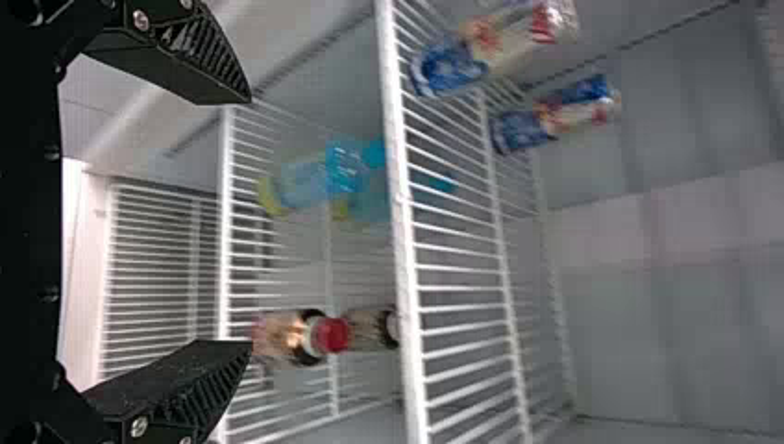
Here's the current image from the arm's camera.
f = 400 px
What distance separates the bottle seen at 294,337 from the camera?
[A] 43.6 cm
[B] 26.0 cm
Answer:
A
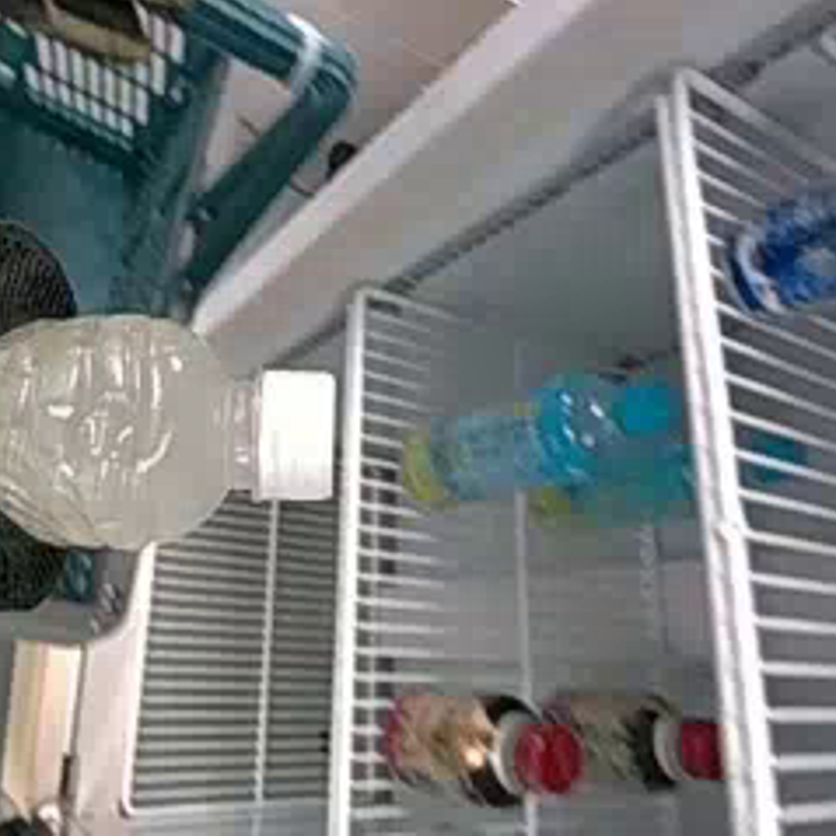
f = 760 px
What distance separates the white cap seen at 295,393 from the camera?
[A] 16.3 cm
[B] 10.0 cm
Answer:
A
